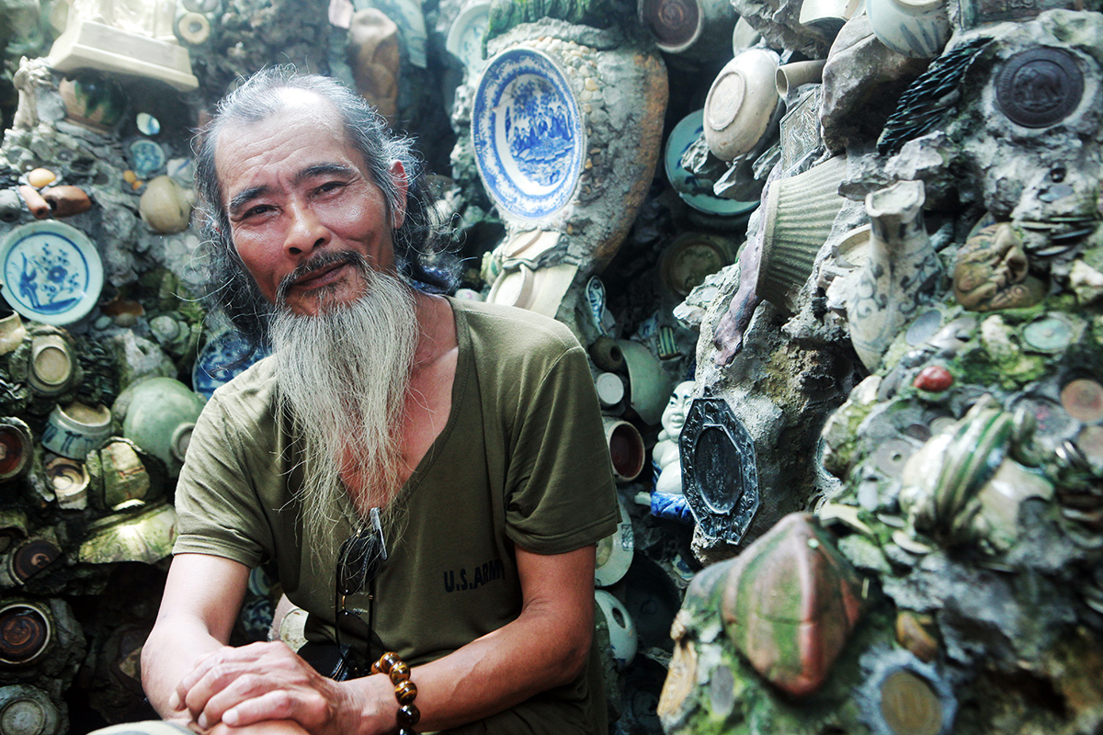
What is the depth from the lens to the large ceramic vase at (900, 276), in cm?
105.8
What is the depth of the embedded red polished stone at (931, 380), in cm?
94.2
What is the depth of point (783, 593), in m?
0.81
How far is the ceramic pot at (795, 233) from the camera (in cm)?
163.8
